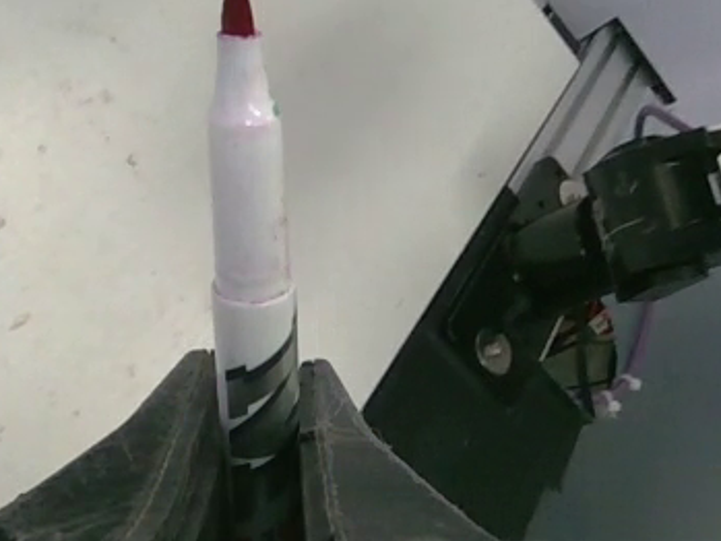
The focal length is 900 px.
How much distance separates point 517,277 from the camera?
578mm

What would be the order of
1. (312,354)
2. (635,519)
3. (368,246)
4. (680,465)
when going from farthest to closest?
1. (680,465)
2. (635,519)
3. (368,246)
4. (312,354)

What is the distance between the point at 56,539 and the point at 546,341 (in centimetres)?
53.8

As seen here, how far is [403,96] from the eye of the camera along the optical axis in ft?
1.922

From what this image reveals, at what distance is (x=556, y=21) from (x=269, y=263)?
73.3 cm

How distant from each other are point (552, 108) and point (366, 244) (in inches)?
10.06

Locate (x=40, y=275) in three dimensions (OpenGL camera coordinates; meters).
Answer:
(-0.140, -0.002, -0.382)

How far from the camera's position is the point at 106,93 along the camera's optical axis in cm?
43.3

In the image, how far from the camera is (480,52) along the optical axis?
2.164 ft

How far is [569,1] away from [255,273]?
772 millimetres

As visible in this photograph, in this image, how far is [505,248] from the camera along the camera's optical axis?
0.583m

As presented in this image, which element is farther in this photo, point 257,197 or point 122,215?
point 122,215

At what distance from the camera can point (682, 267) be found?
49.1cm

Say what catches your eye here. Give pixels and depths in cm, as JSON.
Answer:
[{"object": "red-tipped pen", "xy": [244, 176], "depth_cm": 9.1}]

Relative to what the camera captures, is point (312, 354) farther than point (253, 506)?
Yes

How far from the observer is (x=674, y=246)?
0.485 m

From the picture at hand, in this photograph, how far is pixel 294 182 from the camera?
1.629 feet

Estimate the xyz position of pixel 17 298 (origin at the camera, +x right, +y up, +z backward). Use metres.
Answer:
(-0.146, -0.012, -0.371)
